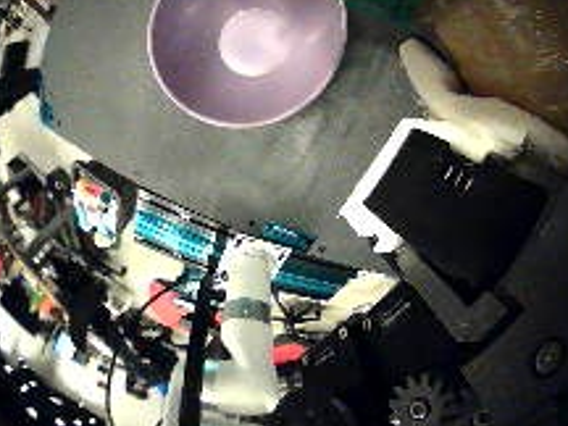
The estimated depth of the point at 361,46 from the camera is one hundred seventy-eight millimetres.
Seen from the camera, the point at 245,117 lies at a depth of one hundred fifty-seven millimetres.
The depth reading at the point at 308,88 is one hundred forty-eight millimetres.
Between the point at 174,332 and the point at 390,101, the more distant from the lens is the point at 174,332.
